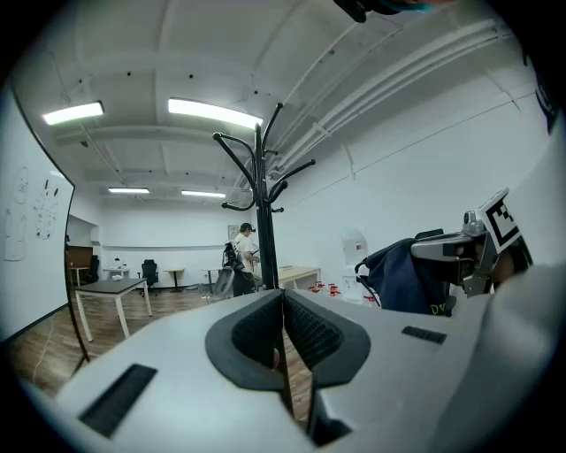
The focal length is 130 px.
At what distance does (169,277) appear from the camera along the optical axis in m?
3.900

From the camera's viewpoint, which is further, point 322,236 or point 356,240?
point 322,236

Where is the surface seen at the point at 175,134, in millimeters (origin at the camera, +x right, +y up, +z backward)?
(-2265, 1896, -2086)

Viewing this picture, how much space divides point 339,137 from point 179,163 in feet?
13.133

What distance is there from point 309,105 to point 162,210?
5638 millimetres

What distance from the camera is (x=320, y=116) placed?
2315 millimetres

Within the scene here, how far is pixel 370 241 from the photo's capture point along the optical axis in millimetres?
1776

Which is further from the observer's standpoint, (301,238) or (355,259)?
(301,238)

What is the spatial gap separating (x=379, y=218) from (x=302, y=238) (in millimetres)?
1709

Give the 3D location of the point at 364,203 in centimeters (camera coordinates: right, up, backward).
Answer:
(127.7, 32.2, -186.7)

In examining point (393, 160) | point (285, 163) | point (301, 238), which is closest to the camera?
point (393, 160)

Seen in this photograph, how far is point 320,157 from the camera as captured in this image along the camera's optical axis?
101.78 inches

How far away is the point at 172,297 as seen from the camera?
10.373 feet

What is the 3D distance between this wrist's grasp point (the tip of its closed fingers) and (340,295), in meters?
2.255

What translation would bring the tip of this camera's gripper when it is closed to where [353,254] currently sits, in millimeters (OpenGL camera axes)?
(1007, -383, -1646)

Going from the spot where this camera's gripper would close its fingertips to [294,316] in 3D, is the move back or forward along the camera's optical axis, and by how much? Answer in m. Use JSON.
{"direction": "back", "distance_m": 0.018}

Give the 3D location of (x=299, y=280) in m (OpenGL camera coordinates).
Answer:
(0.416, -1.378, -3.069)

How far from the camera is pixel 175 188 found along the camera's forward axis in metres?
3.766

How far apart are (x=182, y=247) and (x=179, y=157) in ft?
10.476

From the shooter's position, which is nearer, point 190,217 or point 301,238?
point 301,238

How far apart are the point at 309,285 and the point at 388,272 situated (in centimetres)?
293.0

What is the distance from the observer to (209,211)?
5.016 m

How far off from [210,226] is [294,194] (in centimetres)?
365.2

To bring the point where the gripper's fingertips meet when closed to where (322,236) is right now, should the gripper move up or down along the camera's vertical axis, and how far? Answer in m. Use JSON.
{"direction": "down", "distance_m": 0.200}

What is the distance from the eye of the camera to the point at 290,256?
11.187ft

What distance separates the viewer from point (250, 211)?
576.9 cm

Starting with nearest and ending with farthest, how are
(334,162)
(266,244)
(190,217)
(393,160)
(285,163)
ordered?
1. (266,244)
2. (393,160)
3. (334,162)
4. (285,163)
5. (190,217)
